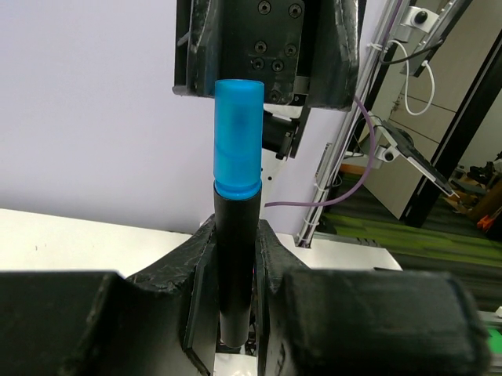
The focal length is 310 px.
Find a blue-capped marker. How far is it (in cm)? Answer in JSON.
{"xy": [238, 97], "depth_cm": 8.9}
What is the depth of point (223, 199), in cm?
10.4
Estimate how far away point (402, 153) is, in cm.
66.4
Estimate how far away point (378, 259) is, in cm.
92.1
